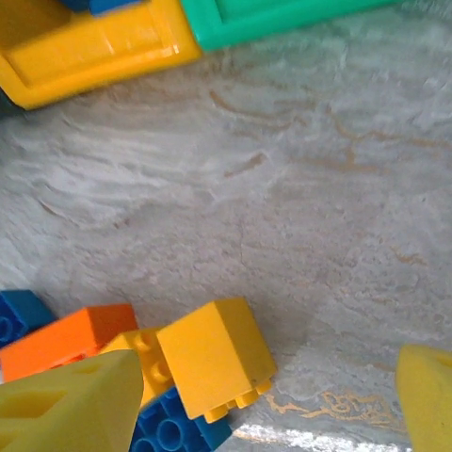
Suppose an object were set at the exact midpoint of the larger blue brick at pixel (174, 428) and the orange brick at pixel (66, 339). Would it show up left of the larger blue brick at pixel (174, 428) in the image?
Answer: yes
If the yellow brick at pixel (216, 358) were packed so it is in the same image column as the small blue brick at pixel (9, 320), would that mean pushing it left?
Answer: yes
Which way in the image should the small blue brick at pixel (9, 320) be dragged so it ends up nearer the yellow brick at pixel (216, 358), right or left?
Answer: right
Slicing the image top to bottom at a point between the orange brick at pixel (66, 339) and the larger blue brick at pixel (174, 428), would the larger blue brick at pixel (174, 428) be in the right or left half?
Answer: right
